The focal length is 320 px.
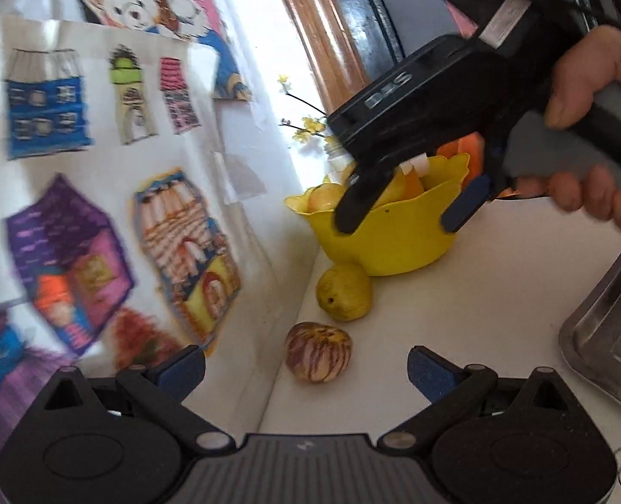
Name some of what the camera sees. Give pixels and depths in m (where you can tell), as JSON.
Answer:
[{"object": "wall drawings", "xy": [102, 102], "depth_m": 0.131}, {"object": "yellow bowl", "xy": [393, 240], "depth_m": 0.293}, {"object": "tray", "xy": [603, 317]}]

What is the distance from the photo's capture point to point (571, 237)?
0.913ft

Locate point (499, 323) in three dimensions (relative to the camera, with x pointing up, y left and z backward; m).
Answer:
(-0.056, -0.154, -0.221)

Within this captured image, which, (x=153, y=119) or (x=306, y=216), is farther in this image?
(x=306, y=216)

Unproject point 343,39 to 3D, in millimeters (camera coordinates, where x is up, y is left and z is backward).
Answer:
(303, -47, -375)

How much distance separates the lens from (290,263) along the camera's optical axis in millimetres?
351

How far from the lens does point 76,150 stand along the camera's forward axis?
11.4cm

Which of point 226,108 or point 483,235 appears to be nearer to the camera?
point 226,108

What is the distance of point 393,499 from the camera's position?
0.132 ft

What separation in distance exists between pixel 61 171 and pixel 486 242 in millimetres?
393

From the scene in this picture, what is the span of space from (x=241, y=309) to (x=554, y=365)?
23.2 centimetres

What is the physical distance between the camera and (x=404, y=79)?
108 mm

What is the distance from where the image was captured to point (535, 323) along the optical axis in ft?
0.66

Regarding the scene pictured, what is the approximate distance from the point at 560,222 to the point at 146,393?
1.462 feet

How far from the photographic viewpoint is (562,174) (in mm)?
97

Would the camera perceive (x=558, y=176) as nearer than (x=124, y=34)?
Yes

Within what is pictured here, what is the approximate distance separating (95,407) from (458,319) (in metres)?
0.26

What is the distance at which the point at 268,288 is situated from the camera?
282 mm
